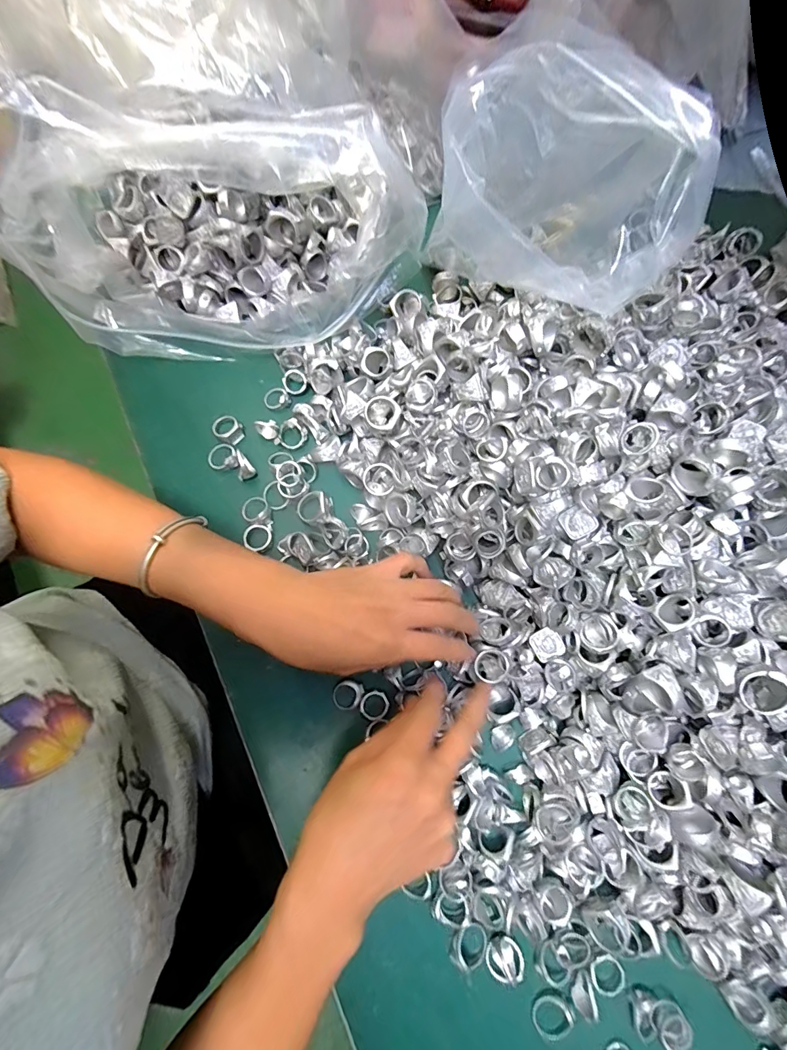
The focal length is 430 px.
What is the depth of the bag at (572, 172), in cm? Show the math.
Endpoints: (441, 123), (710, 200)
Real span ≈ 17.9 cm
Span in pixels = √((710 - 441)² + (200 - 123)²) = 280 px
Distance = focal length · real span / span in pixels = 430 · 17.9 / 280 = 27.5 cm
